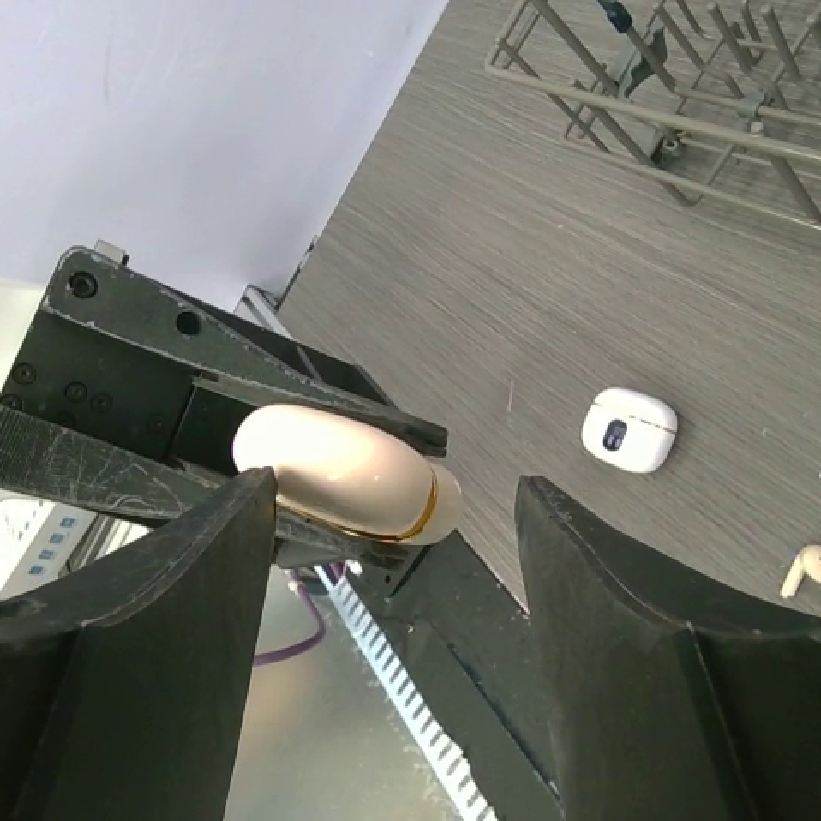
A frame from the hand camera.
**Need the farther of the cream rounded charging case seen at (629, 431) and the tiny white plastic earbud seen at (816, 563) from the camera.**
cream rounded charging case

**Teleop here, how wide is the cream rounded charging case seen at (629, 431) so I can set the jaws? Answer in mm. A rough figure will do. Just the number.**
50

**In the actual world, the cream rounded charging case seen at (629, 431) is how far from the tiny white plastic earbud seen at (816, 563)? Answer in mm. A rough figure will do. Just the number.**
111

